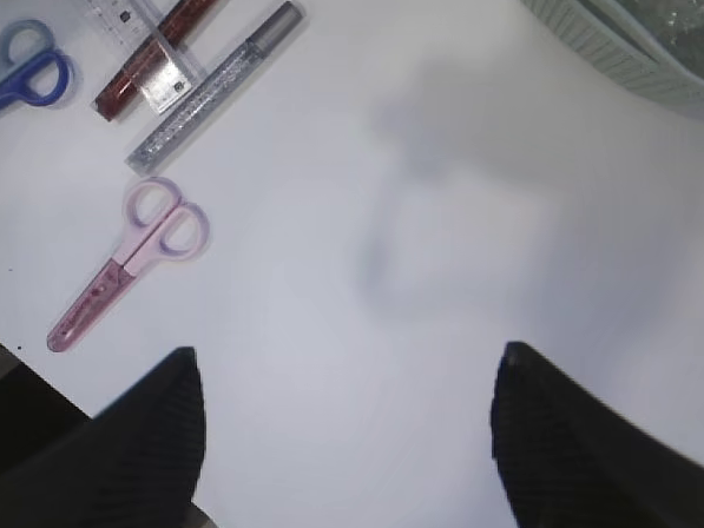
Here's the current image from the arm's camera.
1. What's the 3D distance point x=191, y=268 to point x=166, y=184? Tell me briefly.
The distance from point x=191, y=268 to point x=166, y=184 is 5.1 centimetres.
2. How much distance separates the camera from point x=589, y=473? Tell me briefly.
Point x=589, y=473 sits 8.0 centimetres from the camera.
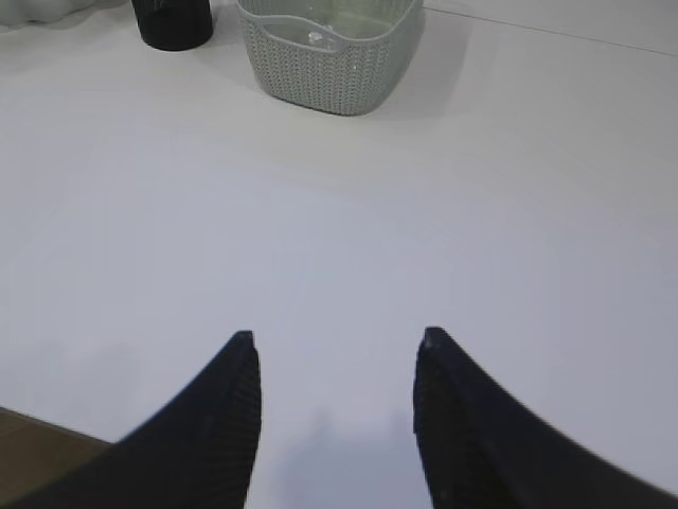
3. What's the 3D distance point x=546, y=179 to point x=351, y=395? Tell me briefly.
The distance from point x=546, y=179 to point x=351, y=395 is 26.9 centimetres.
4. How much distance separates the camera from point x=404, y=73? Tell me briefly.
Point x=404, y=73 sits 55.8 centimetres from the camera.
